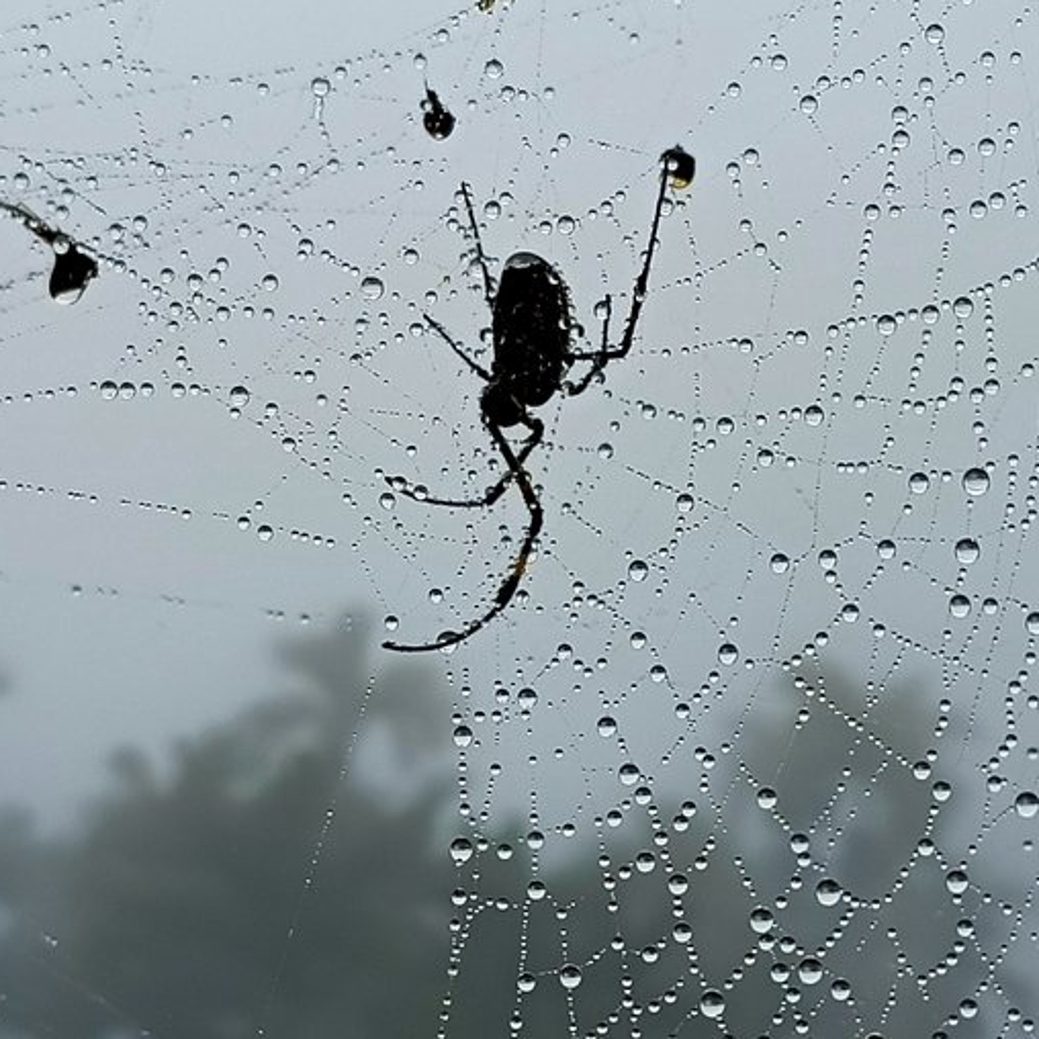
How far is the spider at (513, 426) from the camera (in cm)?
43.1
